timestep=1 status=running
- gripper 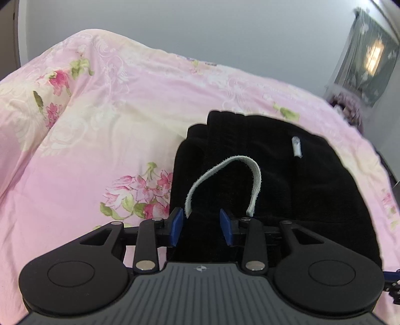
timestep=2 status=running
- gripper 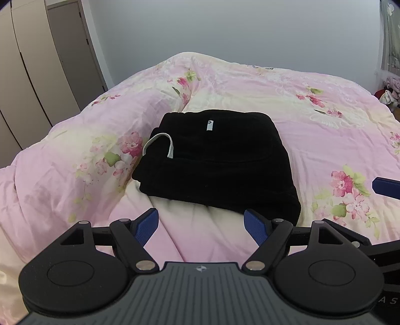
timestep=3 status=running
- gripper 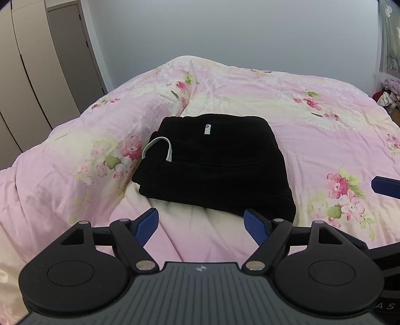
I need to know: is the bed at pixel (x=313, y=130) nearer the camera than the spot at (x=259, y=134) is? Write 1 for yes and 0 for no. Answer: 0
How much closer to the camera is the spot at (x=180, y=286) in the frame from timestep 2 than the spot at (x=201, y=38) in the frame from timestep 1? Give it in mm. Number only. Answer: 1217
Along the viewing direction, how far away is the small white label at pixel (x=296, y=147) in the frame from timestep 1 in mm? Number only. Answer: 218
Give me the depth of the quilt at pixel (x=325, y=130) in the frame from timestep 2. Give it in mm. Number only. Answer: 475
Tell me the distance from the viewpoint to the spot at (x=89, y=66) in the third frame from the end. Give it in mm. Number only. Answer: 377
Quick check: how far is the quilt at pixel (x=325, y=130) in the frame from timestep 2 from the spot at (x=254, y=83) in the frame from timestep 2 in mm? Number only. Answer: 391
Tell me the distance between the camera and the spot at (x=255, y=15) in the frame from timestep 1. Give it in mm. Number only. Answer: 1091
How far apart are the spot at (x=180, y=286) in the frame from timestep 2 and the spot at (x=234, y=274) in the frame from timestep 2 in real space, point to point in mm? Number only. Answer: 19
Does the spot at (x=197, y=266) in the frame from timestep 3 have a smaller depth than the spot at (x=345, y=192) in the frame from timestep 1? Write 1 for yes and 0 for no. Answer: 1
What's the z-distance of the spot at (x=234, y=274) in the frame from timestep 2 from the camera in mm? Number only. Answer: 56
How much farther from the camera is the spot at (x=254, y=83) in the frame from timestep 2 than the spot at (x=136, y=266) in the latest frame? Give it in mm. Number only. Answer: 674
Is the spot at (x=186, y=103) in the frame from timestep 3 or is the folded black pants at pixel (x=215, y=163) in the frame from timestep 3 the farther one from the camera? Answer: spot at (x=186, y=103) in the frame from timestep 3
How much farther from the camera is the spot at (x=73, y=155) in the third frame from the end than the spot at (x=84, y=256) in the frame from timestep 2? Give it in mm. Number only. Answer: 183
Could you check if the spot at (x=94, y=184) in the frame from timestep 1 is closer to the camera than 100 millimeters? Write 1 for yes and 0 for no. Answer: 0
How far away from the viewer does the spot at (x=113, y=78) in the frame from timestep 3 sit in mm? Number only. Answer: 2413
